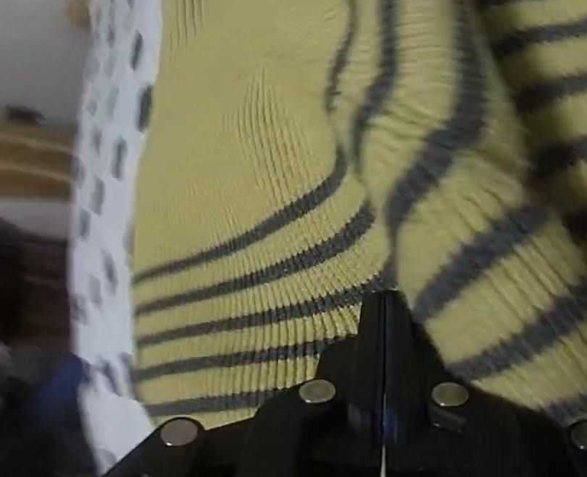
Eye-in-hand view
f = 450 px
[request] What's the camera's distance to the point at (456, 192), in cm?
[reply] 9 cm
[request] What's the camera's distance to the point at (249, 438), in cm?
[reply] 7 cm
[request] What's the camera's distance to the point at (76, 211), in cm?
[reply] 97 cm
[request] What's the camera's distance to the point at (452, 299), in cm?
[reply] 9 cm
